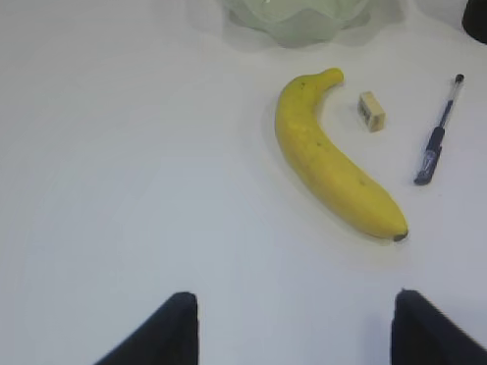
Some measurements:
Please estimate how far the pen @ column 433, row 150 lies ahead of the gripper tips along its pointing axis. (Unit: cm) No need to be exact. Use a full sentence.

The along-axis distance from the fingertips to the pen @ column 433, row 150 works out to 32 cm.

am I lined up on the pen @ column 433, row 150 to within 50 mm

No.

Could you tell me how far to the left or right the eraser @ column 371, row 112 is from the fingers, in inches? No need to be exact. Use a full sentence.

The horizontal offset in the image from the tool tip to the eraser @ column 371, row 112 is 3 in right.

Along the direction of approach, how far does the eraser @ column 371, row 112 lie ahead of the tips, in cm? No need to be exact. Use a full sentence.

The forward distance from the fingertips along the approach axis to the eraser @ column 371, row 112 is 34 cm.

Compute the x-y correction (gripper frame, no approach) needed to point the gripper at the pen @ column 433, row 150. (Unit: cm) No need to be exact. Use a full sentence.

The in-plane displacement from the gripper axis to the pen @ column 433, row 150 amounts to 13 cm right and 4 cm down.

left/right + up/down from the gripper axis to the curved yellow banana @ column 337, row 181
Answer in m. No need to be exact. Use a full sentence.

The alignment correction needed for the curved yellow banana @ column 337, row 181 in the gripper's frame is 0.04 m right and 0.05 m down.

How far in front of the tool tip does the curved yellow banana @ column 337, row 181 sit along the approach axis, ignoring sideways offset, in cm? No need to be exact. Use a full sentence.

The gripper's remaining advance to be level with the curved yellow banana @ column 337, row 181 is 26 cm.

